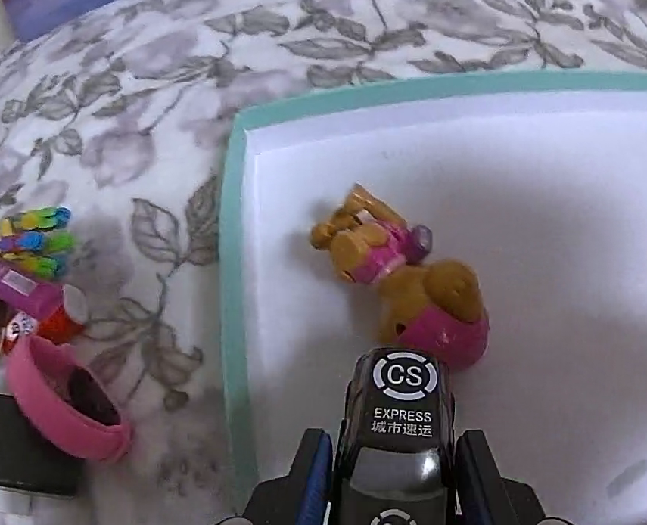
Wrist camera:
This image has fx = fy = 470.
please estimate depth for the black charger block at pixel (17, 449)
Reply in plain English. Its depth is about 0.145 m.
please estimate depth for the tray at pixel (234, 271)
Reply in plain English. Its depth is about 0.179 m.
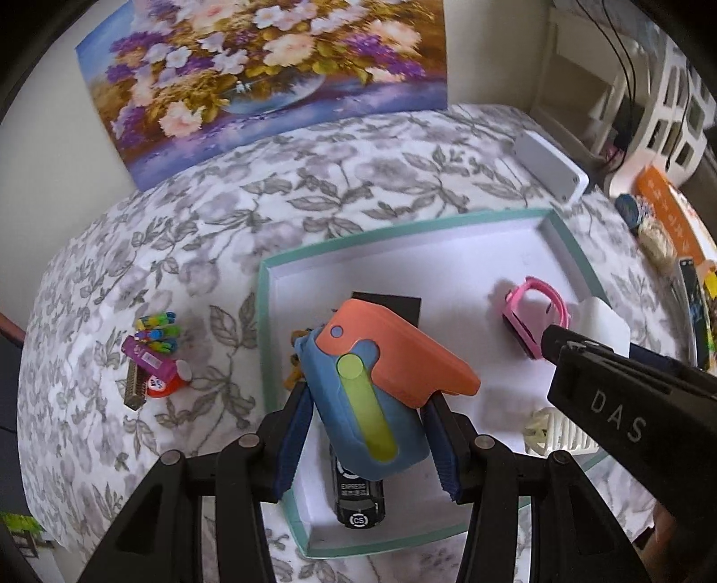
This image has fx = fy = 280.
please estimate depth for pixel (522, 113)
Reply in plain English. Its depth is about 0.362 m.
please estimate depth for the black cylinder at pixel (358, 502)
Reply in plain English. Its depth is about 0.139 m.
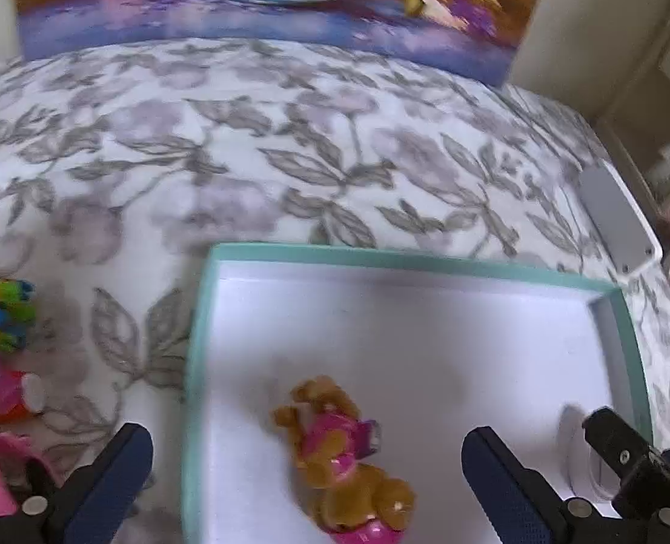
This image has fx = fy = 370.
please estimate depth for pixel (418, 137)
Reply in plain English. Its depth is about 0.288 m.
please estimate depth for pixel (215, 190)
Reply in plain English. Its depth is about 0.216 m.
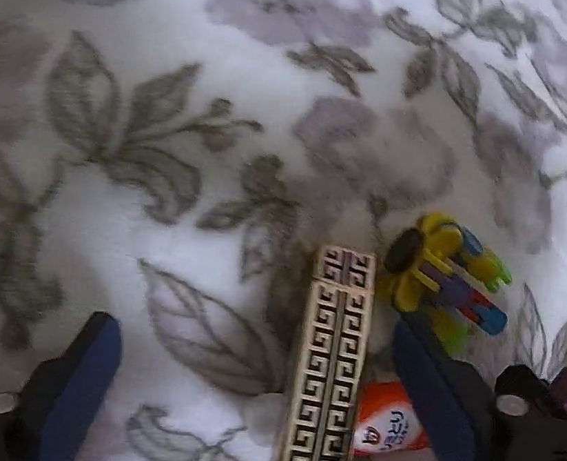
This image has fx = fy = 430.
please estimate depth for the patterned box at pixel (326, 372)
Reply in plain English. Its depth is about 0.113 m.
please estimate depth for pixel (331, 212)
Reply in plain English. Its depth is about 0.148 m.
